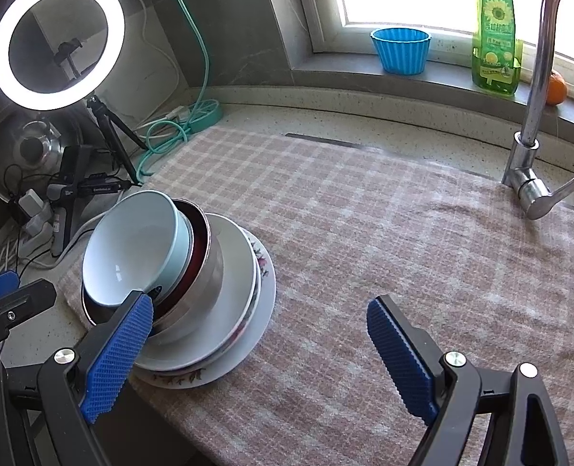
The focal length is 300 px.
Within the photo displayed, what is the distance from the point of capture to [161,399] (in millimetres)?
251

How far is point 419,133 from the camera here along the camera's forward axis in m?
0.47

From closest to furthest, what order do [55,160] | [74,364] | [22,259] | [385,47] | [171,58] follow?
[74,364]
[385,47]
[22,259]
[55,160]
[171,58]

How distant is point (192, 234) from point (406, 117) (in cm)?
44.2

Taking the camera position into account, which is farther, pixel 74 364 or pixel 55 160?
pixel 55 160

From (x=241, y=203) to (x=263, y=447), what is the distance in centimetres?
30.1

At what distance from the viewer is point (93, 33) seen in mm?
401

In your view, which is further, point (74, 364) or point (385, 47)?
point (385, 47)

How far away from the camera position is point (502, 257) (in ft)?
0.86

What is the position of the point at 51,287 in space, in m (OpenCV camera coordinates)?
(-0.144, 0.037, 0.138)

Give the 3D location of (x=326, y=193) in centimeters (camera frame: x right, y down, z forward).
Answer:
(5.1, -5.0, 37.7)

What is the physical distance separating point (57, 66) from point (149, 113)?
11.63 inches

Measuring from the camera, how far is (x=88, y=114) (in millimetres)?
540

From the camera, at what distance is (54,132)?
0.59 m

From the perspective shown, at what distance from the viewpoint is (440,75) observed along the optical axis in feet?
1.39

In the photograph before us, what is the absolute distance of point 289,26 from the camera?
0.49 m

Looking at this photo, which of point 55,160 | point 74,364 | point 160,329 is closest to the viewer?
point 74,364

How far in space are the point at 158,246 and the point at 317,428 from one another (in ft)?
0.70

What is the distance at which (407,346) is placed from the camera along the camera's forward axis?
0.09m

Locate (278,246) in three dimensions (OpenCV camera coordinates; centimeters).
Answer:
(-1.0, 1.6, 34.2)

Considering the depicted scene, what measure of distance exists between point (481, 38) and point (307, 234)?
416 millimetres

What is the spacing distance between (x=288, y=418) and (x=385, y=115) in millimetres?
504

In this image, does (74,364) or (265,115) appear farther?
(265,115)
